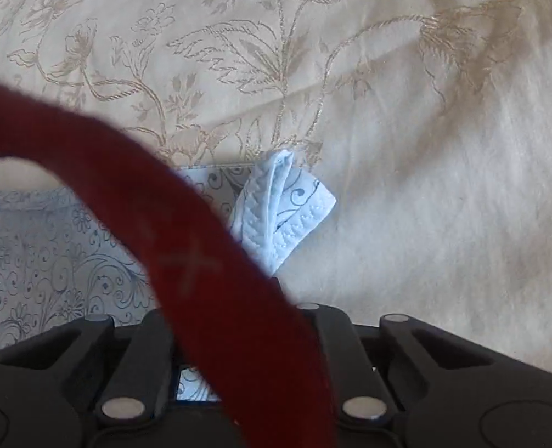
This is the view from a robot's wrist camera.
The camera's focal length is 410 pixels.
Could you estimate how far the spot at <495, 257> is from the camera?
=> 12.0 centimetres
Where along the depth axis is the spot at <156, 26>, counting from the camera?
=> 21.7 centimetres
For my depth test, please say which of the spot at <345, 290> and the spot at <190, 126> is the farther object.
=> the spot at <190, 126>
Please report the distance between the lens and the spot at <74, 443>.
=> 4.7 centimetres
